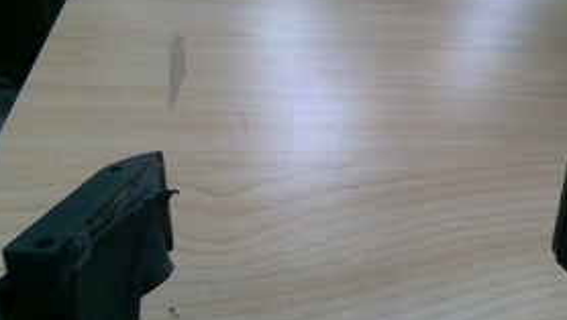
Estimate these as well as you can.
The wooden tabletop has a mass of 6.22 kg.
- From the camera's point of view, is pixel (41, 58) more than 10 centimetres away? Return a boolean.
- True
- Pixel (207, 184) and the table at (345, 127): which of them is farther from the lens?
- The table at (345, 127).
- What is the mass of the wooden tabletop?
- 6.22 kg
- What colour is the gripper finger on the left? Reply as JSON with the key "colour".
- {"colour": "black"}
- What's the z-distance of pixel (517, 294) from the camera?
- 15.8 centimetres.
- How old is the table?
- Can't tell from the photo.
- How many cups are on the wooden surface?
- None
